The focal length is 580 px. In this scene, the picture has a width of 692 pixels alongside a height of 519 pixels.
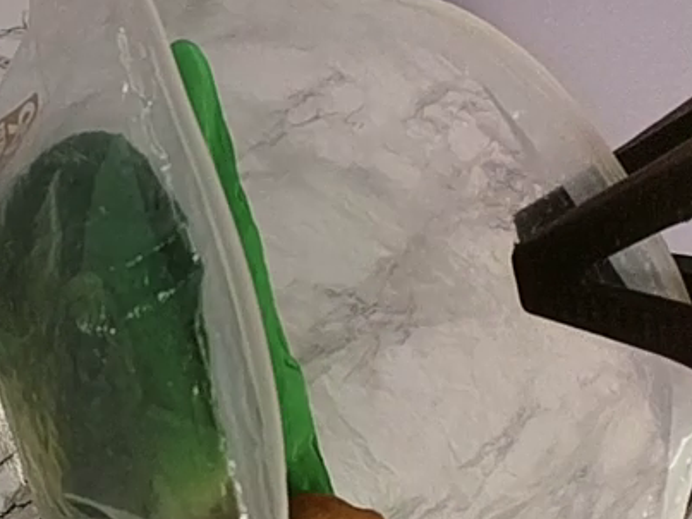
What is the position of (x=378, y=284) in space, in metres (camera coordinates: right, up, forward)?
(0.023, -0.017, 0.404)

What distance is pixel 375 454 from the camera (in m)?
0.350

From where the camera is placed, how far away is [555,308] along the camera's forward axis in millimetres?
116

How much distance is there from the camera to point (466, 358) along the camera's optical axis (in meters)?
0.418

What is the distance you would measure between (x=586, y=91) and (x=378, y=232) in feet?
0.920

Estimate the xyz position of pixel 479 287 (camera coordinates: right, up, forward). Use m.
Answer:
(0.107, -0.021, 0.454)

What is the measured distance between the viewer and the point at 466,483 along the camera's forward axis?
0.377 metres

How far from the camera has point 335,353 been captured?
1.195 feet

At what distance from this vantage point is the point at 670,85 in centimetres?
46.2

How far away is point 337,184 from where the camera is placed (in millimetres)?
419

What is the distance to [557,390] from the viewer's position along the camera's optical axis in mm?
457

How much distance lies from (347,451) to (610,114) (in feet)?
1.322

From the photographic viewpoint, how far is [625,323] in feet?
0.352

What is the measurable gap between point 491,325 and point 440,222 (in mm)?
90

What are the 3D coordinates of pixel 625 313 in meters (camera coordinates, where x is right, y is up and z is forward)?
(0.056, -0.010, 0.107)

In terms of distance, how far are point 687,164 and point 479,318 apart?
0.360 m

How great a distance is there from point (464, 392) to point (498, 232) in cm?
15.3

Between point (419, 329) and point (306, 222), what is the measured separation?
109 millimetres
